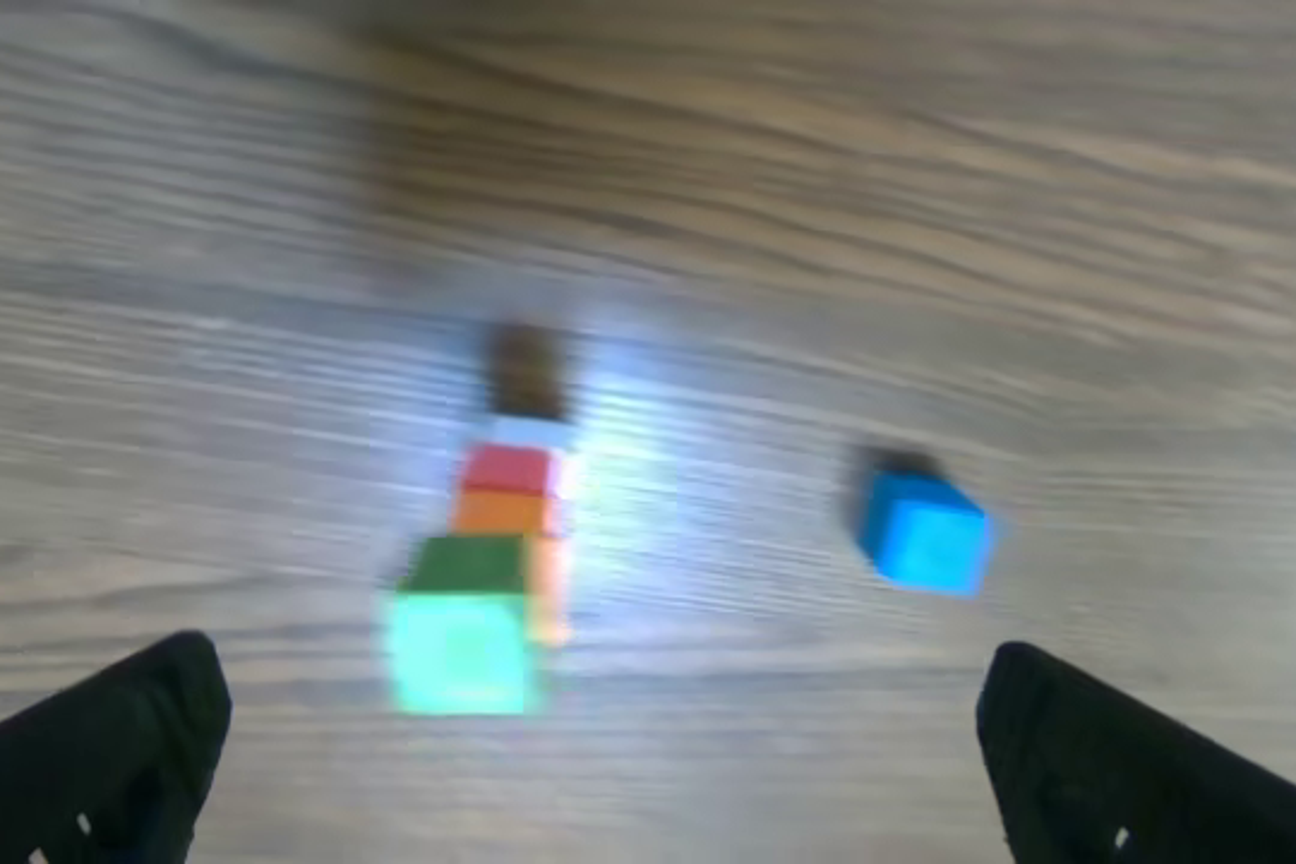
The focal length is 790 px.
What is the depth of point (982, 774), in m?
0.283
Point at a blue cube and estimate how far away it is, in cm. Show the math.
Location: (927, 531)
Edge pixels: (915, 589), (941, 481)
Size in the image = √((941 - 915)² + (589 - 481)²) = 111 px
Physical size ≈ 3.4 cm
Depth = focal length × physical size / size in the image = 790 × 3.4 / 111 = 24.2 cm
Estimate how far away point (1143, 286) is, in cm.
23.2
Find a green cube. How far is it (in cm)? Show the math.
Location: (459, 646)
Edge pixels: (457, 536), (463, 711)
Size in the image = √((463 - 457)² + (711 - 536)²) = 175 px
Physical size ≈ 3.5 cm
Depth = focal length × physical size / size in the image = 790 × 3.5 / 175 = 15.8 cm
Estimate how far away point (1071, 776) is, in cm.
8.0
